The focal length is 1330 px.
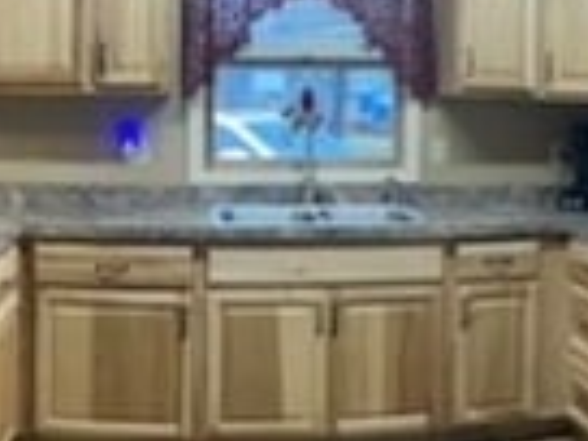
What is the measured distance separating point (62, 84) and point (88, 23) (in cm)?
23

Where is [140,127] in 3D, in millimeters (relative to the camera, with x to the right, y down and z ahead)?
(-574, -342, 4872)

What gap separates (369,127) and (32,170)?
1.28 metres

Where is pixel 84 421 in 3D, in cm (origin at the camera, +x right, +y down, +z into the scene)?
(-69, 65, 426)

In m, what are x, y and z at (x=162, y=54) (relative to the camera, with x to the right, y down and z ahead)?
(-0.46, -0.57, 4.58)

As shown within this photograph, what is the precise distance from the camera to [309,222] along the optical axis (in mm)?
4487

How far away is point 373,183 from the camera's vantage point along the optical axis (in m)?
5.06

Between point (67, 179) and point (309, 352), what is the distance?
1201 millimetres

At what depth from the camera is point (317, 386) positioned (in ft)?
14.3

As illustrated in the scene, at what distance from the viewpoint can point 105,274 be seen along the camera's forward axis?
4.21 meters

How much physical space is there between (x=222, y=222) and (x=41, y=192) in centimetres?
86

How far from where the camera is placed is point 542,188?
5277 millimetres

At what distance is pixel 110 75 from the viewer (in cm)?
456

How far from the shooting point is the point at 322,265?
432 centimetres

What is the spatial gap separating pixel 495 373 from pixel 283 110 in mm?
1259

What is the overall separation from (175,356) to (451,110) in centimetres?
155

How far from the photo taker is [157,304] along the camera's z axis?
167 inches

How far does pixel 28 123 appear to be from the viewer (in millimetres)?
4919
